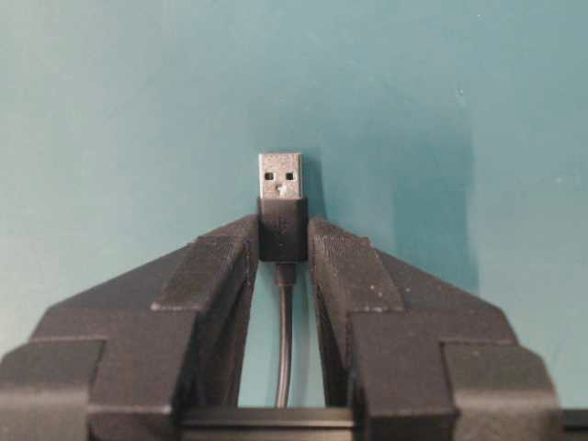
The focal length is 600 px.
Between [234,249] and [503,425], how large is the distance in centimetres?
6.4

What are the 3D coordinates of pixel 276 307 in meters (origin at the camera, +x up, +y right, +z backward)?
(-0.022, -0.004, -0.167)

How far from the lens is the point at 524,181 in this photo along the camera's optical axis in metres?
0.146

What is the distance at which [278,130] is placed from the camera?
148 millimetres

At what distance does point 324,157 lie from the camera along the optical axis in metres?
0.149

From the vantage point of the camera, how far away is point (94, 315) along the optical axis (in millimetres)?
81

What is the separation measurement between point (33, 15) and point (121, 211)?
0.173ft

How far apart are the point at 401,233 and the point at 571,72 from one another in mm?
55

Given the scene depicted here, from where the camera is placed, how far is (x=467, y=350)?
0.076 meters

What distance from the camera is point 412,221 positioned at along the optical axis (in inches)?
5.93

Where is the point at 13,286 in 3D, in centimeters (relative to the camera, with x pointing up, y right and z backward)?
(-1.6, -7.6, -16.4)

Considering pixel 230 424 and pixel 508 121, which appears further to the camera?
pixel 508 121

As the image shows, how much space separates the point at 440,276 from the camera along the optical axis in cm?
15.3

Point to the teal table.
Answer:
(111, 110)

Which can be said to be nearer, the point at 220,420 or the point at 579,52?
the point at 220,420

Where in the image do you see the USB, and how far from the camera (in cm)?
[280,177], 16.2 cm

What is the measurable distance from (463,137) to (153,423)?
10.7cm

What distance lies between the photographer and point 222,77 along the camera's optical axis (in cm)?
14.7
